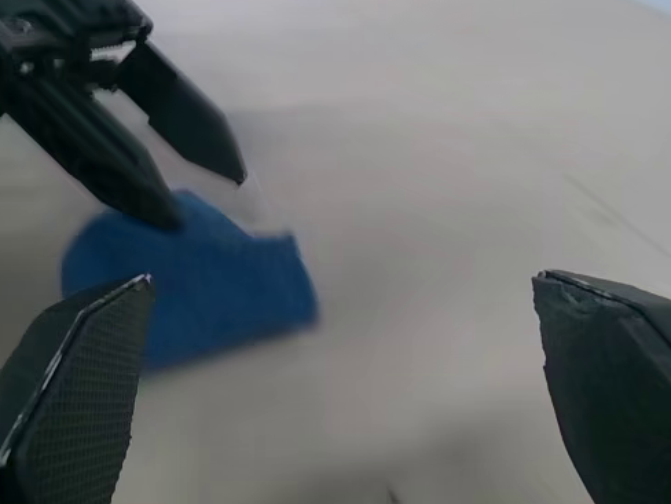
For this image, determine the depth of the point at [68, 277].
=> Its depth is about 8 inches.
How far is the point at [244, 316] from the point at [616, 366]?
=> ~6 inches
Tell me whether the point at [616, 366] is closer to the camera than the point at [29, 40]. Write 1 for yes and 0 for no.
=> 1
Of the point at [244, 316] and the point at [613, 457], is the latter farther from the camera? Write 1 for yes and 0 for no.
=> 0
